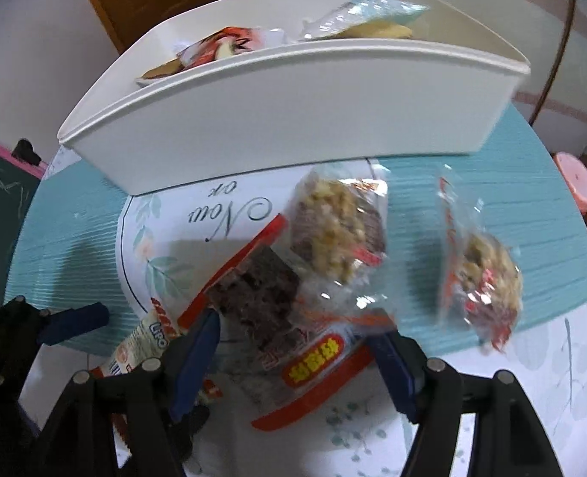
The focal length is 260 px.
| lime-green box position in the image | No lime-green box in view. |
| the spot at pixel (470,213) vs the spot at pixel (100,289) nearer camera | The spot at pixel (470,213). |
| camera range to the spot at pixel (165,396) | 6.1 centimeters. |
